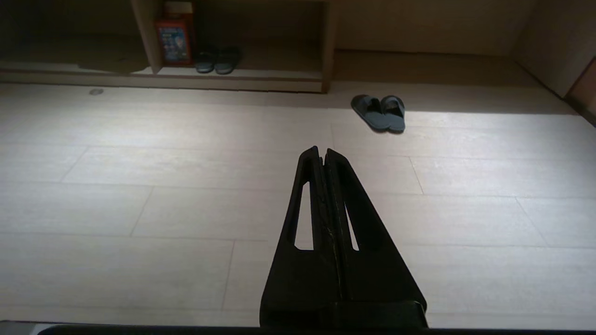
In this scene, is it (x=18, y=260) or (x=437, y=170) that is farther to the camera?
(x=437, y=170)

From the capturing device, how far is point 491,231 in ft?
2.966

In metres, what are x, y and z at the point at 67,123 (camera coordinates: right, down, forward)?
(-0.948, -0.177, 1.214)

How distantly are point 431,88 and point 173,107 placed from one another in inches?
49.77

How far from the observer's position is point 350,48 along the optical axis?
184.0cm

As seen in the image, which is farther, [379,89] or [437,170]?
[379,89]

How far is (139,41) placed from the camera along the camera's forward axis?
1661 millimetres

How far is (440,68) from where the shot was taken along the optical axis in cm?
170.1

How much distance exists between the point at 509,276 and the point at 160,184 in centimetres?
107.2

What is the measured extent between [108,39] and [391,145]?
1.640 meters

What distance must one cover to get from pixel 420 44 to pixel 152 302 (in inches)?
74.32

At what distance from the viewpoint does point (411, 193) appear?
1007mm

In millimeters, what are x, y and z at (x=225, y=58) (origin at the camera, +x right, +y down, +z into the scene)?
(-364, -538, 1479)

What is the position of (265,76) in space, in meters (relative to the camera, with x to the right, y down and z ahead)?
(-0.162, -0.434, 1.427)

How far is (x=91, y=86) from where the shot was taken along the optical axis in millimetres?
1436

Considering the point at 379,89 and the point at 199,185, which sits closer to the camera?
the point at 199,185

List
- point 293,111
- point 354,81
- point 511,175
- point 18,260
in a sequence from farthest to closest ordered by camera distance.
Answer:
point 354,81, point 293,111, point 511,175, point 18,260

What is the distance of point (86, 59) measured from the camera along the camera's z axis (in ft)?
4.866

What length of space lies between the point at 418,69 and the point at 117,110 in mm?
1542

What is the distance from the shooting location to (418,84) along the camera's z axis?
155.9 centimetres

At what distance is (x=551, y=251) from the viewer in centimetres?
85.8

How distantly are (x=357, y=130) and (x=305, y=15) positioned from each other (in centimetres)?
85.3

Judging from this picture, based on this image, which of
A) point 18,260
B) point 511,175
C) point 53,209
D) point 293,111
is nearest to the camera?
point 18,260
